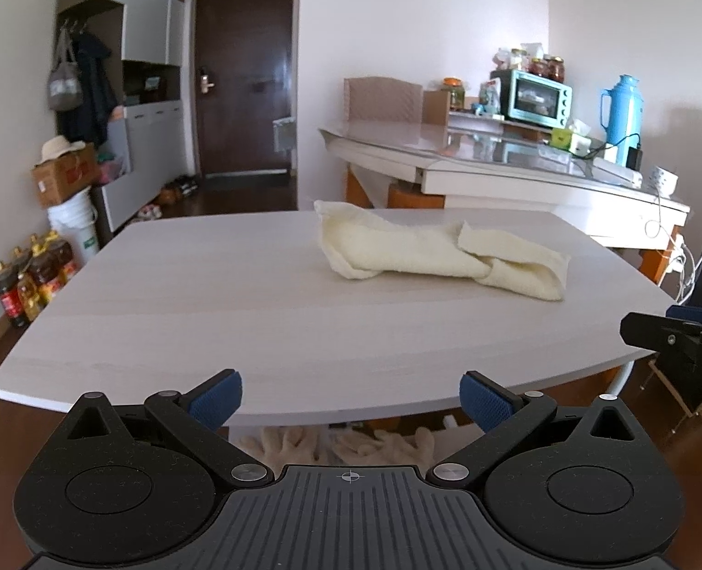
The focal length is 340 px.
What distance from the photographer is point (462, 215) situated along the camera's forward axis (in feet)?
1.769

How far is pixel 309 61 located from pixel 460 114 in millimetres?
893

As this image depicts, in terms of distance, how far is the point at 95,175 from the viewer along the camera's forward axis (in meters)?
1.597

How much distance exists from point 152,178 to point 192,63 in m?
1.401

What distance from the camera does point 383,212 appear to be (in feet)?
1.764

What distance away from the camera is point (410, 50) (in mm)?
1623

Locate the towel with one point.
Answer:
(436,258)

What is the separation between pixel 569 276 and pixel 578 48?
1993 millimetres

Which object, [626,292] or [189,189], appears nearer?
[626,292]

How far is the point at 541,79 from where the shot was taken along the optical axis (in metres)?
1.462

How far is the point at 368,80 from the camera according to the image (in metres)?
1.561

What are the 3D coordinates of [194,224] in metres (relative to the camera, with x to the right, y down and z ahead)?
(-0.236, -0.092, 0.476)

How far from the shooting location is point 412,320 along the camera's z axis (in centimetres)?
28.8

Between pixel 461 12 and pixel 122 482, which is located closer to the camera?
pixel 122 482

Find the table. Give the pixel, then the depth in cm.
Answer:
(256, 308), 29.8 cm

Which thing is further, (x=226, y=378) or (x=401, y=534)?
(x=226, y=378)

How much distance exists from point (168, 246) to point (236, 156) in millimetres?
3276

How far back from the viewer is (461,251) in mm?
354

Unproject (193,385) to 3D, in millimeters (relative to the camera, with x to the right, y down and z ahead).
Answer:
(-109, 70, 213)
